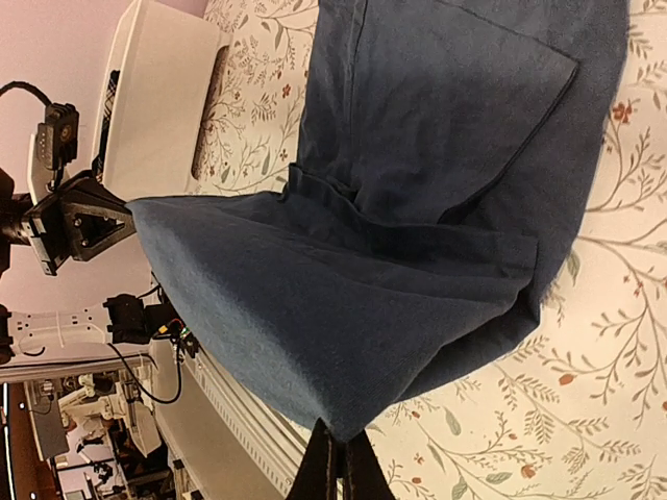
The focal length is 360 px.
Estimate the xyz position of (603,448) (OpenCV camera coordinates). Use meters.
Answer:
(0.176, 0.132, 0.161)

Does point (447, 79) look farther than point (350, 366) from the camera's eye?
Yes

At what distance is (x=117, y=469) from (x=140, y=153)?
3853 millimetres

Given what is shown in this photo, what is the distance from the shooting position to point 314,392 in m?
0.090

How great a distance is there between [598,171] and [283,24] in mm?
399

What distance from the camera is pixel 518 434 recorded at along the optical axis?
0.207m

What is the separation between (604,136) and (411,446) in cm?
28.3

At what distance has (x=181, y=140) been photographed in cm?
51.7

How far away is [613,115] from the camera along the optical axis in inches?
6.30

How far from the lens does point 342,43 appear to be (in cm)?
31.9

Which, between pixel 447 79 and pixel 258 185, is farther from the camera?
pixel 258 185

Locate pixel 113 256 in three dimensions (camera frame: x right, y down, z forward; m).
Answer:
(-0.523, 0.020, 0.726)

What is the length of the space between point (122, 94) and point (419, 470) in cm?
57.3

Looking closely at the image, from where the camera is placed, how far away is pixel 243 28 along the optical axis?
471 millimetres

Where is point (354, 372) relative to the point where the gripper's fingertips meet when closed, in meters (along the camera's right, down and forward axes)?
(0.004, -0.018, 0.002)

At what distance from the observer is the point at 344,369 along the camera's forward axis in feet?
0.314

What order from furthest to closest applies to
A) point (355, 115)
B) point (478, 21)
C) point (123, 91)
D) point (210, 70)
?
point (210, 70) → point (123, 91) → point (355, 115) → point (478, 21)

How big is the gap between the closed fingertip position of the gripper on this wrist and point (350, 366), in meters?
0.019

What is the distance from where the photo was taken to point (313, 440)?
0.259 feet

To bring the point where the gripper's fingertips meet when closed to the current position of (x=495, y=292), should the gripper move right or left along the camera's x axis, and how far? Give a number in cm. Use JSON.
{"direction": "right", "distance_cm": 9.4}

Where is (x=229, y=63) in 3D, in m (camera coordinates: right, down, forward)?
(-0.169, -0.296, 0.499)

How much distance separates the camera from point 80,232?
0.265 m

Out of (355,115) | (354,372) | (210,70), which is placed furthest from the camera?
(210,70)

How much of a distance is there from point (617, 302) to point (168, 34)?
600 mm

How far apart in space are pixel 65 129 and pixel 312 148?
23.3 centimetres

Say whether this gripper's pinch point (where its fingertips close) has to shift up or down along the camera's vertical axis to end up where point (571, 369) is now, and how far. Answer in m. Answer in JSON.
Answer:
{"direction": "down", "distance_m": 0.025}
